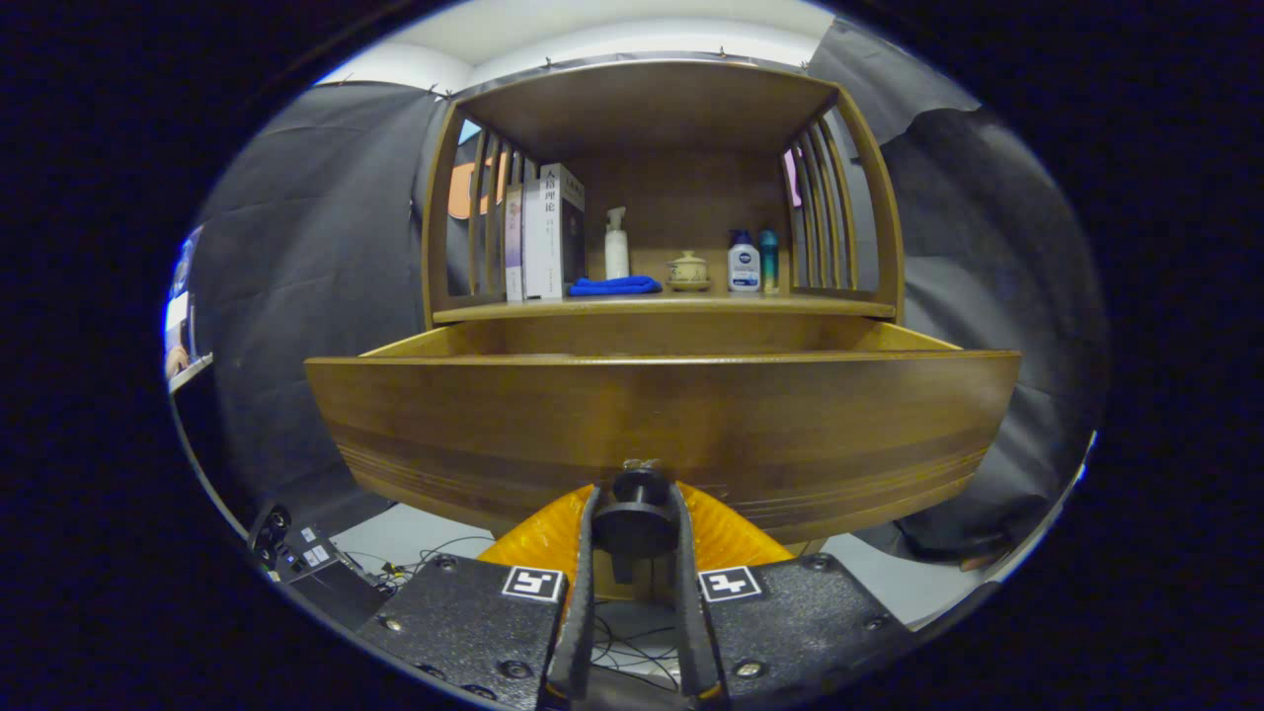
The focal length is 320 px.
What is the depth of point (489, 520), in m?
0.16
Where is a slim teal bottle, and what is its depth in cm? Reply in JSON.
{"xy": [768, 261], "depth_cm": 55.5}
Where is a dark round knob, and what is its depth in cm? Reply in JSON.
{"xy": [635, 523], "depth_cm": 10.4}
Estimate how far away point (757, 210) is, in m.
0.54
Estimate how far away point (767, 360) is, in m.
0.13
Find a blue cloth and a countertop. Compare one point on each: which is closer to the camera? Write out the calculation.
Blue cloth: at (614, 286), depth: about 48.3 cm
Countertop: at (662, 307), depth: about 28.5 cm
Compare the depths: 28.5 < 48.3
Closer: countertop
